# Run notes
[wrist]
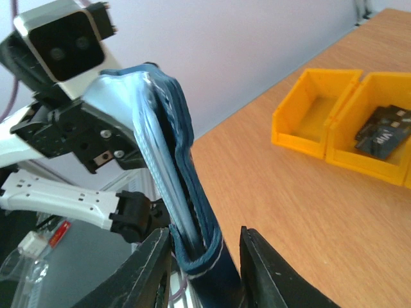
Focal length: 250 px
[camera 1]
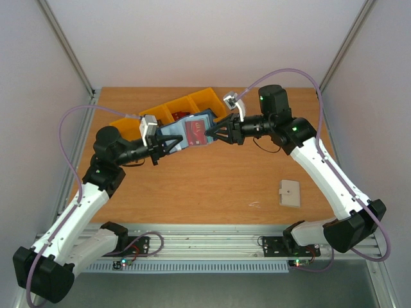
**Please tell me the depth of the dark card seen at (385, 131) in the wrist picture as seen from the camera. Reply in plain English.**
Approximately 44.6 cm.

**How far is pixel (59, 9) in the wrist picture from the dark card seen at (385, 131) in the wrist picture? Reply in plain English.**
Around 50.8 cm.

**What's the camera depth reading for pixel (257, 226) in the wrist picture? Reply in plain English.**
Roughly 48.1 cm.

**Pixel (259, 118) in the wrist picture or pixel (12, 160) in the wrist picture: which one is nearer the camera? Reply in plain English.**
pixel (12, 160) in the wrist picture

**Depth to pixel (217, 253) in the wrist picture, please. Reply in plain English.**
It's 7.2 cm away.

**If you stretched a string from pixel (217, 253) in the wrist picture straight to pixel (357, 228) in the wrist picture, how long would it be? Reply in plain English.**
I get 40.5 cm.

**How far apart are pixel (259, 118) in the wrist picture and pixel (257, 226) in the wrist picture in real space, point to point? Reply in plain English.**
Looks like 29.4 cm.

